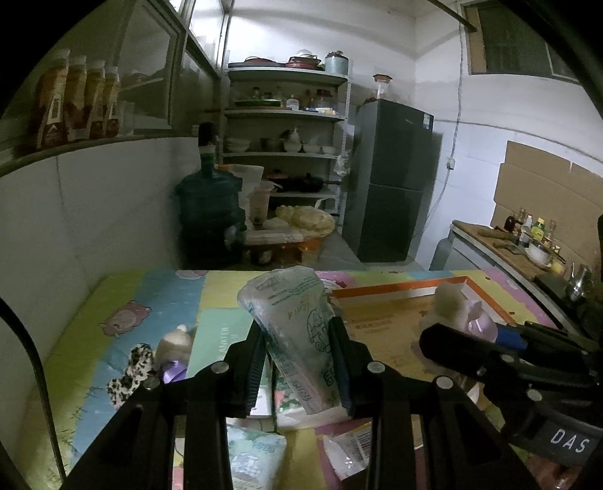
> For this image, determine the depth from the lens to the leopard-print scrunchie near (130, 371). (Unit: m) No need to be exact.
About 0.15 metres.
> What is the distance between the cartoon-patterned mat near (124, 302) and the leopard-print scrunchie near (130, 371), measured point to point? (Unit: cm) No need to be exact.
About 19 centimetres.
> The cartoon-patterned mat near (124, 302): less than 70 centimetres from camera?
Yes.
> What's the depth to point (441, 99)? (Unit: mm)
About 1441 millimetres.
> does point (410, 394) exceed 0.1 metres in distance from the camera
No.
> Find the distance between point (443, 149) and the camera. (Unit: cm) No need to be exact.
About 161 centimetres.
